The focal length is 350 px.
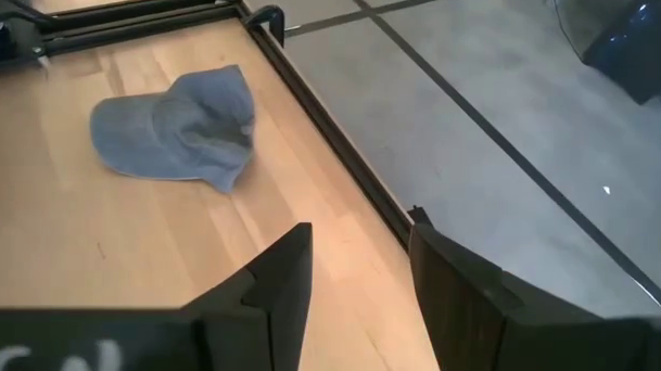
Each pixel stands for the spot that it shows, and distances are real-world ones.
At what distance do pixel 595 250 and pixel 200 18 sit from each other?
1806mm

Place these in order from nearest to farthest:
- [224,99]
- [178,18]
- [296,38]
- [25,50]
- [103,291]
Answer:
[103,291] < [224,99] < [25,50] < [178,18] < [296,38]

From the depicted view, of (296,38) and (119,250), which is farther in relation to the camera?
(296,38)

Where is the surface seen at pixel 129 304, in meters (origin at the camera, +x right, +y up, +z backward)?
(-0.212, -0.126, -0.367)

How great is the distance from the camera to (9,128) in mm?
453

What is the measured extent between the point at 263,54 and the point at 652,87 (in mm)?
2644

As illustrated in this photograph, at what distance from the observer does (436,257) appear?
0.277ft

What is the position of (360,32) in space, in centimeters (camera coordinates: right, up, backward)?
(18.5, 93.7, -215.0)

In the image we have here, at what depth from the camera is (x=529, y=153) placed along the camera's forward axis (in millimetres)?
1831

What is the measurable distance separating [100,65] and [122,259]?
0.327 metres

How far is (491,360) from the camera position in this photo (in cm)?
6.4

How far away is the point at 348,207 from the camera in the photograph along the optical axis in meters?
0.472

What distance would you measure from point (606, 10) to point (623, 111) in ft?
3.632

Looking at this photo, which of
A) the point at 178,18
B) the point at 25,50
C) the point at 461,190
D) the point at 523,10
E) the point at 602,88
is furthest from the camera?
the point at 523,10

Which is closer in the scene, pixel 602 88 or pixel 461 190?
pixel 461 190

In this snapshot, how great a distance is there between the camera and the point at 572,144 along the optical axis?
192.2 centimetres

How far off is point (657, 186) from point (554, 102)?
67.6 cm

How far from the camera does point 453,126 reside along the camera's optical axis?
72.71 inches

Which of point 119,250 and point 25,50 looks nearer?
point 119,250

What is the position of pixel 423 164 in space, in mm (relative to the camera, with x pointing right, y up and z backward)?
(441, 100, -1673)

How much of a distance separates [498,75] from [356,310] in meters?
2.169

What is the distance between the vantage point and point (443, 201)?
158.0cm

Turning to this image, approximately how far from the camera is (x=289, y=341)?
7.5 centimetres
